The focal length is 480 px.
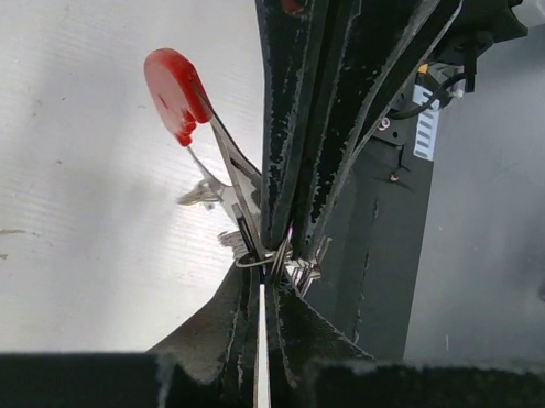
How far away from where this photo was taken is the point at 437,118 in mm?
507

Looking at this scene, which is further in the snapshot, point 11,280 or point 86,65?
point 86,65

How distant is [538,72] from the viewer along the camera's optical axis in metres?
0.60

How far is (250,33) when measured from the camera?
0.40 meters

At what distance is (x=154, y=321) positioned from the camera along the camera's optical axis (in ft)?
1.18

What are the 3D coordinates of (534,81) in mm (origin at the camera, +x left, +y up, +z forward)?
(-323, 151, 591)

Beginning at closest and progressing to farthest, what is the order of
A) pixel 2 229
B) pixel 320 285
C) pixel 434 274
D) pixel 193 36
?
1. pixel 2 229
2. pixel 193 36
3. pixel 320 285
4. pixel 434 274

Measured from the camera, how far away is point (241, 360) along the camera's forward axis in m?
0.07

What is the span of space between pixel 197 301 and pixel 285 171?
295mm

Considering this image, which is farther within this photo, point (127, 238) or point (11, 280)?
point (127, 238)

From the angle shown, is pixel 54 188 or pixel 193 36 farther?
pixel 193 36

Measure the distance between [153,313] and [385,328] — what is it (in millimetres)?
232

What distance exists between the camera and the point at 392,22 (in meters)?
0.08

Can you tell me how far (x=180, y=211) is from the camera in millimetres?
370

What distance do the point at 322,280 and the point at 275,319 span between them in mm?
346

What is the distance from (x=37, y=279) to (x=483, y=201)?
459mm

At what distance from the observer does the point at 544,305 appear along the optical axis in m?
0.59

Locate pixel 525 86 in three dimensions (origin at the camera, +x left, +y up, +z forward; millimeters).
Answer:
(-308, 143, 583)

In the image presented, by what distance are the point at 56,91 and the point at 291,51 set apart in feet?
0.96

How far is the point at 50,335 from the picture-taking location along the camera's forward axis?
0.32 m

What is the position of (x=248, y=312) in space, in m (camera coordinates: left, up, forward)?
(0.005, -0.023, 0.099)

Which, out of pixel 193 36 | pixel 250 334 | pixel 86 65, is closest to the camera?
pixel 250 334

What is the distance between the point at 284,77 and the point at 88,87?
0.29m
